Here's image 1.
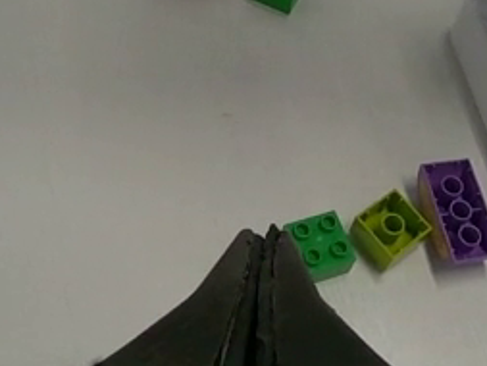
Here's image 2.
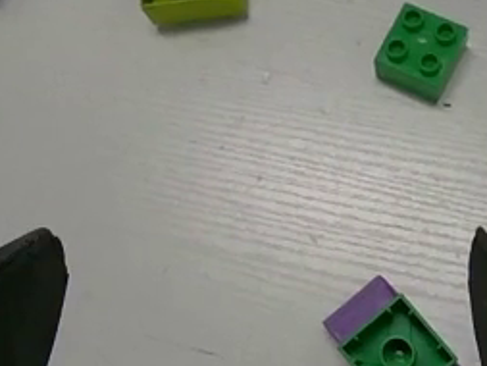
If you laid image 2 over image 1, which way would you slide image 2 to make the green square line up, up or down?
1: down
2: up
1: down
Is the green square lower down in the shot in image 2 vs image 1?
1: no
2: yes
1: no
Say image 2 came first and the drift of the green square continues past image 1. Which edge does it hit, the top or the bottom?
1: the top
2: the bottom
2: the bottom
